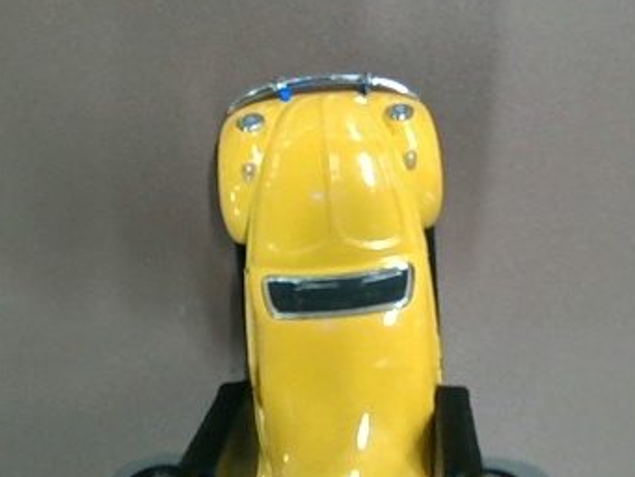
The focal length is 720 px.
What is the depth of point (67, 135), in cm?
15.8
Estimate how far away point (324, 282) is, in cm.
13.7
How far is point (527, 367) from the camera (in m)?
0.180
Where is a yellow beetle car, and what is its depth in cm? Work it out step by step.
Position in the image: (326, 157)
Endpoints: (245, 317), (437, 310)
Size in the image = √((437 − 245)² + (317 − 310)²) = 192 px
Physical size ≈ 3.7 cm
Distance from the camera = focal length × physical size ÷ size in the image = 720 × 3.7 ÷ 192 = 13.9 cm
